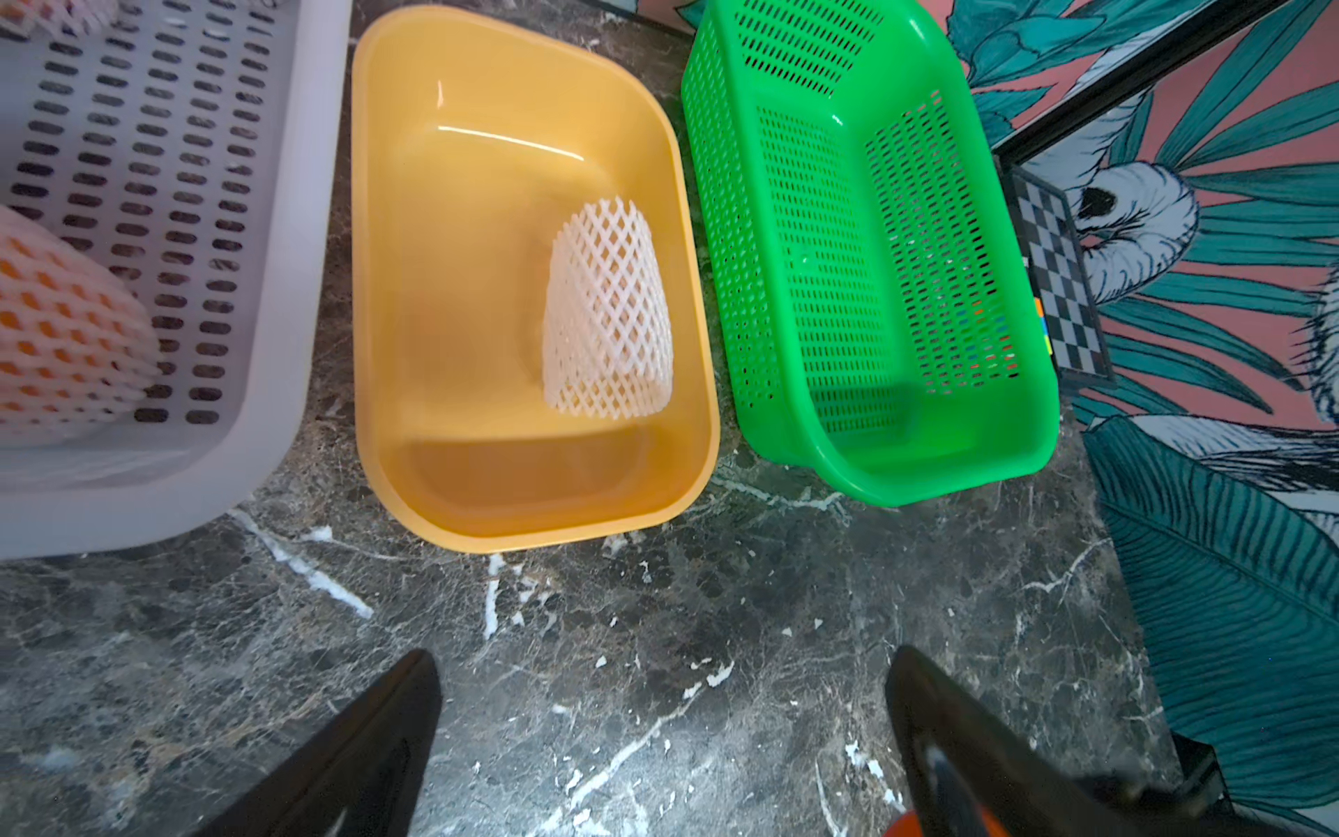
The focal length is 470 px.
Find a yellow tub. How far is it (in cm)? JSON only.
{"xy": [504, 129], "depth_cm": 28.8}
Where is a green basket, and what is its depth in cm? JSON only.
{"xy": [890, 356], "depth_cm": 42.3}
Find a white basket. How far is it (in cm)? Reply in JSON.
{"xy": [164, 155], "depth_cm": 21.5}
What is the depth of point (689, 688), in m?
0.28
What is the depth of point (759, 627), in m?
0.31
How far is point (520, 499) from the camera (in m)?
0.25
